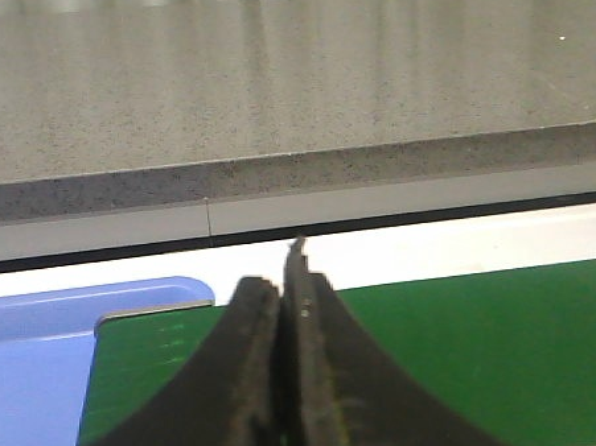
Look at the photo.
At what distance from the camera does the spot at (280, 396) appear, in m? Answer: 0.105 metres
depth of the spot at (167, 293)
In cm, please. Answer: 53.8 centimetres
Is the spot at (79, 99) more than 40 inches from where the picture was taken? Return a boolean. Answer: false
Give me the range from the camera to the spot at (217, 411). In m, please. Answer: 0.075 metres
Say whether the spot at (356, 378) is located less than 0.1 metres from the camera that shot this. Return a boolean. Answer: true
